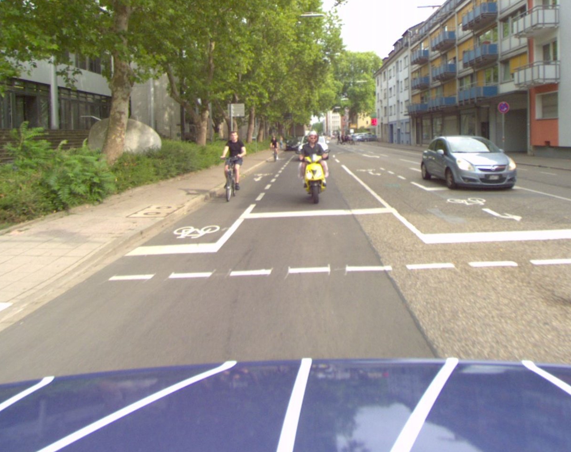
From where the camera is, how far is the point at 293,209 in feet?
33.7

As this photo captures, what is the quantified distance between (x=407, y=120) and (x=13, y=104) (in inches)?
1681

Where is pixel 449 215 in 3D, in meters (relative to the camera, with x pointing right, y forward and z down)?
(3.36, 8.70, -0.23)

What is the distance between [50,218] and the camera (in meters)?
8.61

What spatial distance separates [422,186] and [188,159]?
349 inches

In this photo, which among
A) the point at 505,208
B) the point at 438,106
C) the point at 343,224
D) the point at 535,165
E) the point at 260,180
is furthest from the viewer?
the point at 438,106

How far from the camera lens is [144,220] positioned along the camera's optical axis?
30.1ft

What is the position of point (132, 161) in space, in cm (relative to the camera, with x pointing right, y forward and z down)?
(-430, 1239, -188)

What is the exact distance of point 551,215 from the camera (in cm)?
817

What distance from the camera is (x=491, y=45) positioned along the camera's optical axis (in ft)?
85.3

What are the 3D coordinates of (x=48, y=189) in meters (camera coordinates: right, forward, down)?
(-4.37, 8.28, -0.73)

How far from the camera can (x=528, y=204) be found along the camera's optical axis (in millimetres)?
9513

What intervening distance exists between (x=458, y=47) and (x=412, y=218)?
31190 millimetres

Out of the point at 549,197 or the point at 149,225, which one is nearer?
the point at 149,225

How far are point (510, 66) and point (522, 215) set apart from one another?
21434mm

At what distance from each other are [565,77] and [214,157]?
17653mm

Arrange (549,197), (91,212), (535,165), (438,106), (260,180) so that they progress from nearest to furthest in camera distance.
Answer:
(91,212), (549,197), (260,180), (535,165), (438,106)

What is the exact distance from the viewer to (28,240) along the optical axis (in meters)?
7.40

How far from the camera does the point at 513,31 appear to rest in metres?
24.4

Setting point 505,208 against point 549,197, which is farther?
point 549,197

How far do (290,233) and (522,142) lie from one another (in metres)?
27.1

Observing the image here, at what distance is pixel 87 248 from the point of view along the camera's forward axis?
6997mm

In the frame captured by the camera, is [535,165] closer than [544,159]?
Yes
